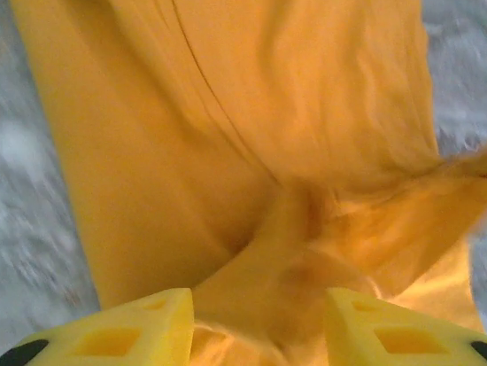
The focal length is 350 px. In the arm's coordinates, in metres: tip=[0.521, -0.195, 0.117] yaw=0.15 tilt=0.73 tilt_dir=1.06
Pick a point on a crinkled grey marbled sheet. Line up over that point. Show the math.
Crinkled grey marbled sheet: pixel (27, 278)
Going straight down, the gripper lands at: (169, 264)
Error right in the picture ≈ -0.061 m
Error up in the picture ≈ -0.003 m
Picture right, in the arm's axes = (cos(yaw), sin(yaw)) = (cos(0.15), sin(0.15)) = (0.989, 0.149)
Picture up, in the arm's axes = (-sin(yaw), cos(yaw)) = (-0.149, 0.989)
Move = error right * picture right + error up * picture up = -0.061 * (0.989, 0.149) + (-0.003) * (-0.149, 0.989) = (-0.060, -0.012) m
Target = tip + move = (0.521, -0.195) + (-0.060, -0.012) = (0.461, -0.207) m
Distance to move = sqrt((-0.060)^2 + (-0.012)^2) = 0.061 m
Lined up already (within 0.02 m)? 0.061 >= 0.02, so no
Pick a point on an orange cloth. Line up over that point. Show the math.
Orange cloth: pixel (202, 88)
Going straight down, the gripper lands at: (169, 264)
Error right in the picture ≈ 0.014 m
Error up in the picture ≈ 0.092 m
Picture right, in the arm's axes = (cos(yaw), sin(yaw)) = (cos(0.15), sin(0.15)) = (0.989, 0.149)
Picture up, in the arm's axes = (-sin(yaw), cos(yaw)) = (-0.149, 0.989)
Move = error right * picture right + error up * picture up = 0.014 * (0.989, 0.149) + 0.092 * (-0.149, 0.989) = (0.000, 0.093) m
Target = tip + move = (0.521, -0.195) + (0.000, 0.093) = (0.521, -0.102) m
Distance to move = sqrt(0.000^2 + 0.093^2) = 0.093 m
Lined up already (within 0.02 m)? 0.093 >= 0.02, so no
